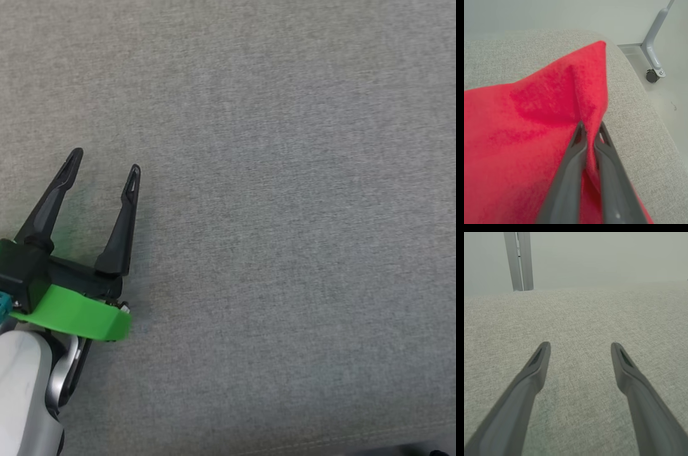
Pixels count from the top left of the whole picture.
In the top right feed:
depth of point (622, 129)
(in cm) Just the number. 18.7
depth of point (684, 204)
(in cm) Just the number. 15.0
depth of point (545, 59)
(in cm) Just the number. 22.7
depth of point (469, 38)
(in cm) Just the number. 23.1
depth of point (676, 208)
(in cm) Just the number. 14.7
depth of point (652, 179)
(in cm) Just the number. 16.1
